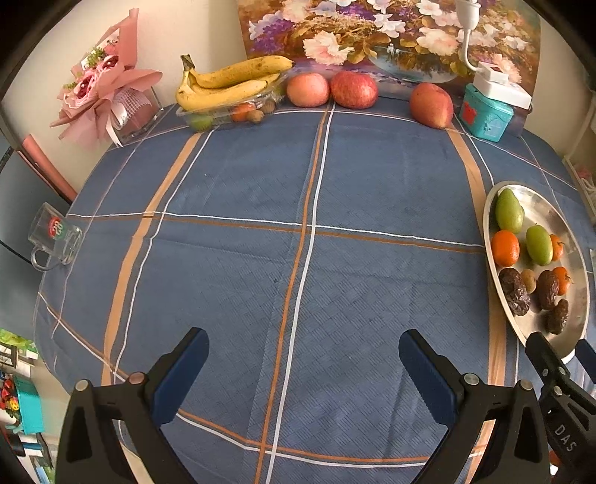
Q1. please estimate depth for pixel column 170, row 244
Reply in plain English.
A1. The z-distance from the camera to pixel column 170, row 244 is 0.239m.

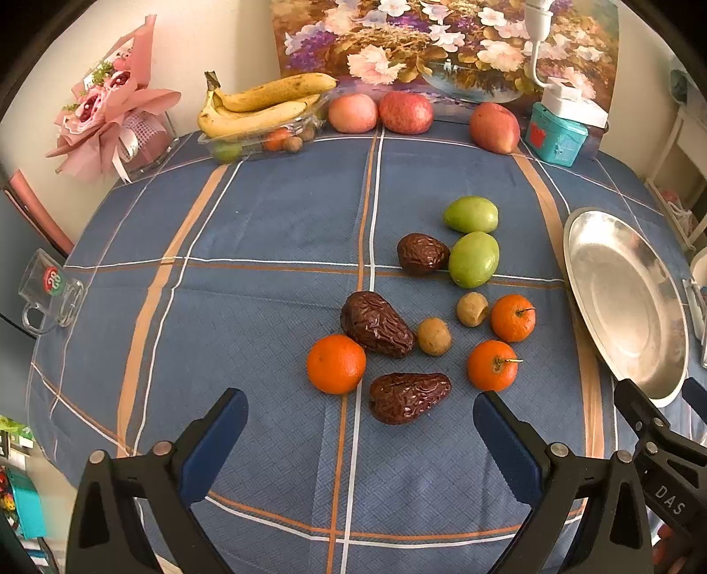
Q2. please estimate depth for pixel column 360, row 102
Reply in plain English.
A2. The z-distance from the camera to pixel column 360, row 102 is 0.294m.

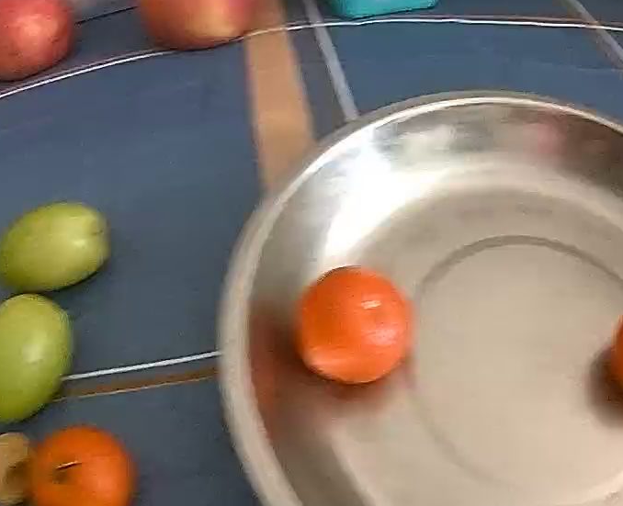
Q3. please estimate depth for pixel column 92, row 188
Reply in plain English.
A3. The z-distance from the camera to pixel column 92, row 188 is 0.261m.

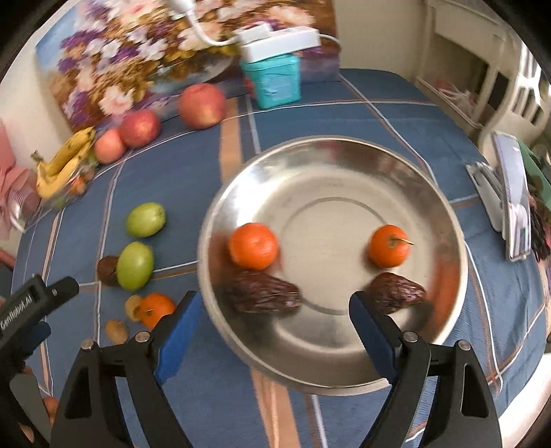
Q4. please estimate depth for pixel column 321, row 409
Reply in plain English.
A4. The z-distance from the camera to pixel column 321, row 409 is 0.123m.

